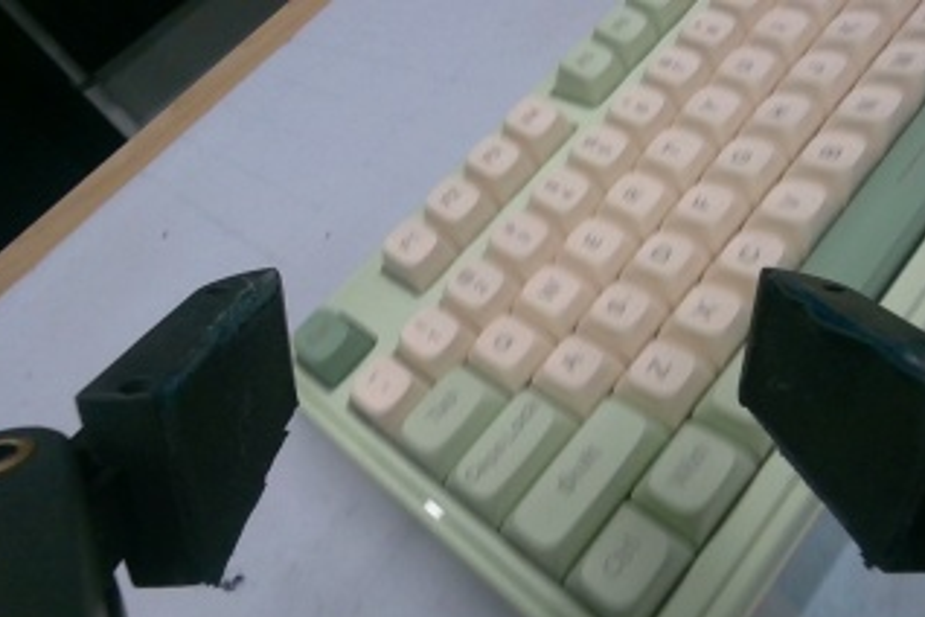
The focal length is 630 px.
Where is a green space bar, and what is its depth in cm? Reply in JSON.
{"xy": [868, 243], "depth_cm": 14.7}
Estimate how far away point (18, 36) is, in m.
1.255
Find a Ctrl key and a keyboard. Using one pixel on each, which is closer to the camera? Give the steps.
Ctrl key: at (632, 563), depth ≈ 12.6 cm
Keyboard: at (821, 138), depth ≈ 16.6 cm
Comparison: 12.6 < 16.6
Closer to the camera: Ctrl key
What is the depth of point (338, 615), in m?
0.172
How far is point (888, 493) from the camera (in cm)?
7.6
